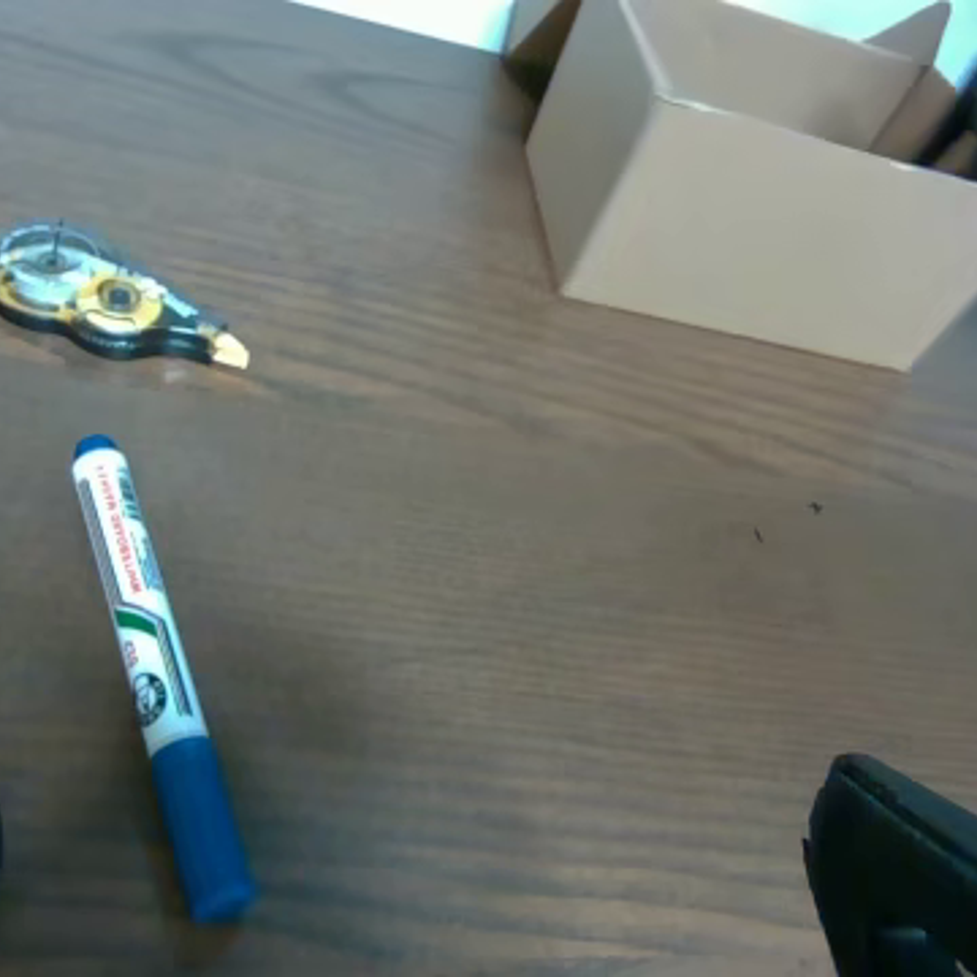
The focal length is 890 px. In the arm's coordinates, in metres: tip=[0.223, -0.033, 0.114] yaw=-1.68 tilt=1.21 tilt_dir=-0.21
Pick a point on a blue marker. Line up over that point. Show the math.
Blue marker: at (218, 886)
Where the gripper would land: below the image
Error right in the image: about -0.008 m
Error up in the image: about 0.025 m
Image right, in the arm's axes = (cos(yaw), sin(yaw)) = (cos(-1.68), sin(-1.68)) = (-0.109, -0.994)
Image up, in the arm's axes = (-sin(yaw), cos(yaw)) = (0.994, -0.109)
Move = error right * image right + error up * image up = -0.008 * (-0.109, -0.994) + 0.025 * (0.994, -0.109) = (0.026, 0.005) m
Goal = tip + move = (0.223, -0.033) + (0.026, 0.005) = (0.249, -0.028) m
Distance to move = sqrt(0.026^2 + 0.005^2) = 0.026 m
Lined up before the move (within 0.02 m)? 0.026 >= 0.02, so no
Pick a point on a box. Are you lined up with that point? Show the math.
Box: at (744, 221)
Where the gripper would land: below the image
Error right in the image: about 0.166 m
Error up in the image: about 0.294 m
Image right, in the arm's axes = (cos(yaw), sin(yaw)) = (cos(-1.68), sin(-1.68)) = (-0.109, -0.994)
Image up, in the arm's axes = (-sin(yaw), cos(yaw)) = (0.994, -0.109)
Move = error right * image right + error up * image up = 0.166 * (-0.109, -0.994) + 0.294 * (0.994, -0.109) = (0.274, -0.197) m
Goal = tip + move = (0.223, -0.033) + (0.274, -0.197) = (0.497, -0.230) m
Distance to move = sqrt(0.274^2 + (-0.197)^2) = 0.337 m
Lined up (within 0.02 m)? 0.337 >= 0.02, so no
